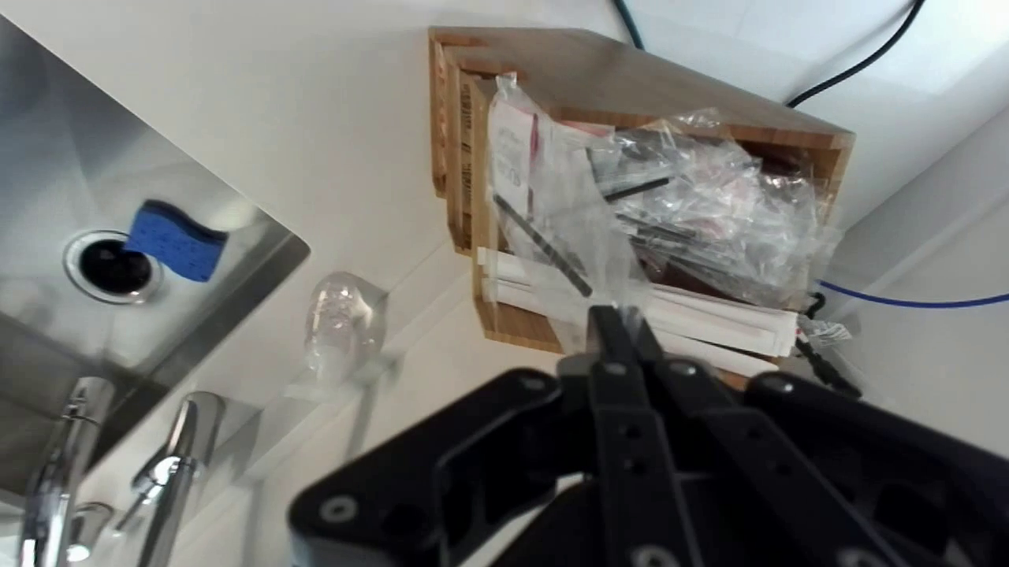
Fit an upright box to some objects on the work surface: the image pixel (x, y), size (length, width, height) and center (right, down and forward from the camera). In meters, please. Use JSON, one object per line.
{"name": "wooden box", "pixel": [572, 75], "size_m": [0.187, 0.168, 0.414], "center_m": [0.040, -0.098, 0.493]}

